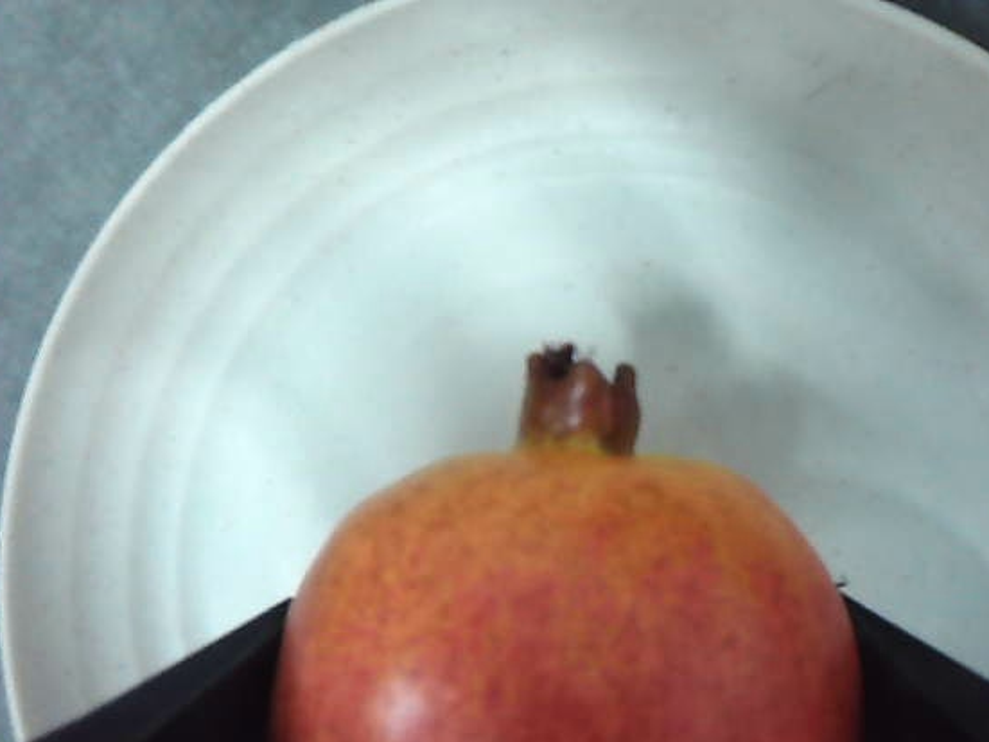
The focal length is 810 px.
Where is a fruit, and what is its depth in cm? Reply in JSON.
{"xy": [568, 647], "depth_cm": 8.0}
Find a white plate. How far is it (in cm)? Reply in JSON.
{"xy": [842, 234], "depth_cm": 13.8}
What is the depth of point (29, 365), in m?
0.16
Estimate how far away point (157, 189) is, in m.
0.14
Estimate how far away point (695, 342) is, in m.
0.14
